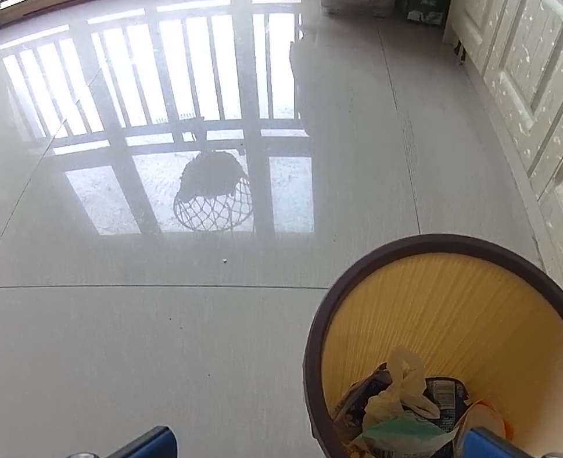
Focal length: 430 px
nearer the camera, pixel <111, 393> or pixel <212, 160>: pixel <111, 393>
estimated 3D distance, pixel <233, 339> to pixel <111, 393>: 19.4 cm
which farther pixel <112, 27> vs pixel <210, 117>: pixel <112, 27>
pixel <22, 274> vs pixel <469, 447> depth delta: 58.5 cm
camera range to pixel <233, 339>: 59.8 cm
